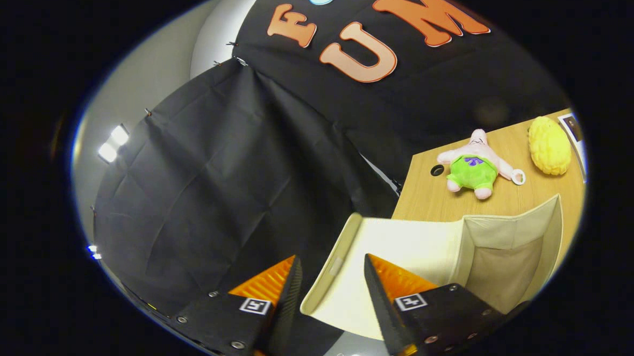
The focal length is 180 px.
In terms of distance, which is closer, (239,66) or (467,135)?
(467,135)

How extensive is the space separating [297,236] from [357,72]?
0.932 meters

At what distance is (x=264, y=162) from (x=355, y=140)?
554 mm

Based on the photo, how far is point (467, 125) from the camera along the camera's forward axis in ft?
1.741

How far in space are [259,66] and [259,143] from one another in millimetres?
653

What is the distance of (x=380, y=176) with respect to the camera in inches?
41.14

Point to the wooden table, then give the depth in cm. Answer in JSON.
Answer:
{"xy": [432, 203], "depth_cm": 46.9}

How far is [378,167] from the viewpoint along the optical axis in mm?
1101

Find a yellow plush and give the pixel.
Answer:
(548, 144)

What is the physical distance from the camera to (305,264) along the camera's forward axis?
76.6 centimetres

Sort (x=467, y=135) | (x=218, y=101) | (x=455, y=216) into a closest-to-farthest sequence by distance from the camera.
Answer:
(x=455, y=216)
(x=467, y=135)
(x=218, y=101)

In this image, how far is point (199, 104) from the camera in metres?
0.762

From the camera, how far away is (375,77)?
636mm

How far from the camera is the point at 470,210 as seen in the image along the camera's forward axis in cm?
32.9

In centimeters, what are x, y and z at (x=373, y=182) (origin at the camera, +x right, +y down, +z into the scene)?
(33.4, 2.8, 101.0)

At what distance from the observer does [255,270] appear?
679mm

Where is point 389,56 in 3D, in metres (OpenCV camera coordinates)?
(0.277, -0.579, 0.507)

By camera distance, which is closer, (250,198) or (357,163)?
(250,198)

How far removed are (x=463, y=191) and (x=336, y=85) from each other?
2.580ft

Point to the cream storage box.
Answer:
(500,262)
